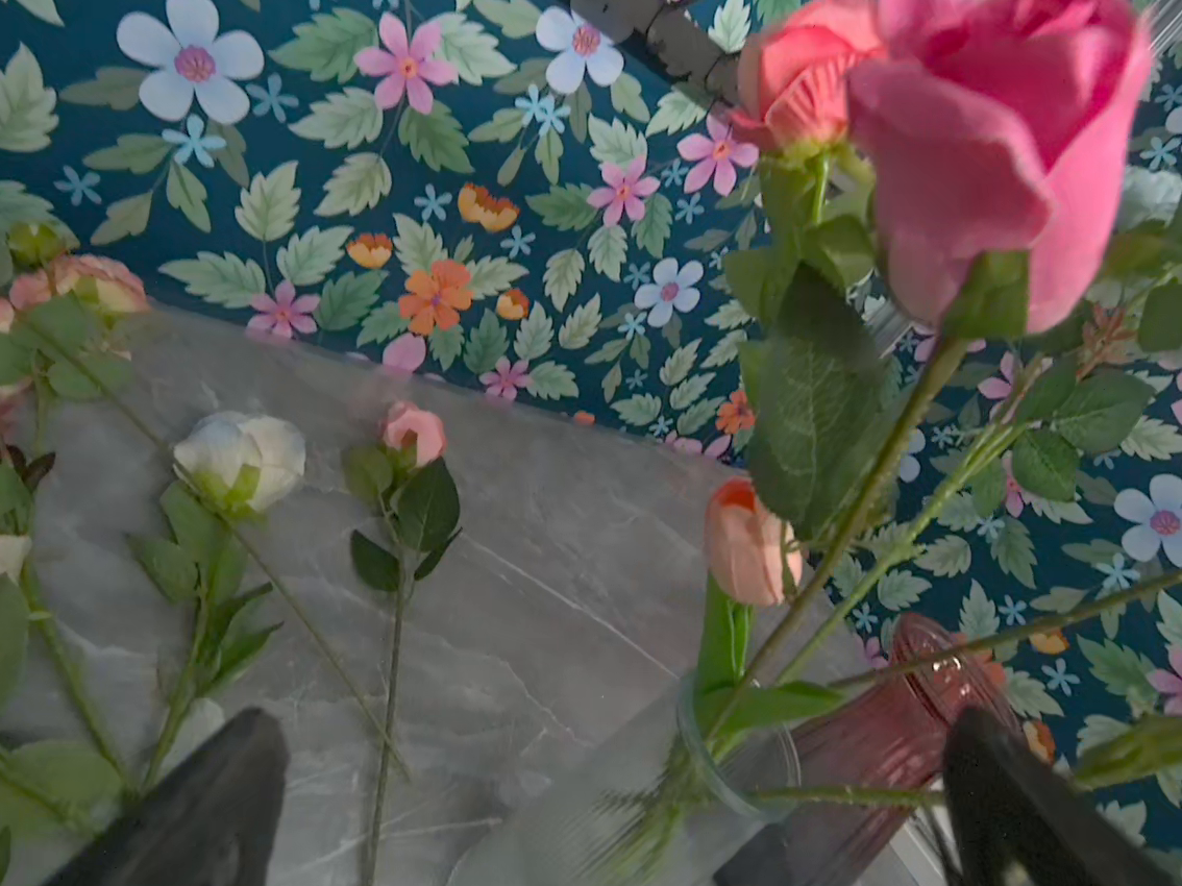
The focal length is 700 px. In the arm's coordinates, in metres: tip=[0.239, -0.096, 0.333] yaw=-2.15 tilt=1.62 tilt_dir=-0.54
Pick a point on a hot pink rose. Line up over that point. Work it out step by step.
Hot pink rose: at (994, 148)
Where the gripper would land: below the picture
Error right in the picture: about 0.008 m
Error up in the picture: about 0.042 m
Picture right, in the arm's axes = (cos(yaw), sin(yaw)) = (cos(-2.15), sin(-2.15)) = (-0.547, -0.837)
Picture up, in the arm's axes = (-sin(yaw), cos(yaw)) = (0.837, -0.547)
Move = error right * picture right + error up * picture up = 0.008 * (-0.547, -0.837) + 0.042 * (0.837, -0.547) = (0.031, -0.030) m
Goal = tip + move = (0.239, -0.096) + (0.031, -0.030) = (0.270, -0.126) m
Distance to move = sqrt(0.031^2 + (-0.030)^2) = 0.043 m
Lined up before the move (within 0.02 m)? 0.043 >= 0.02, so no
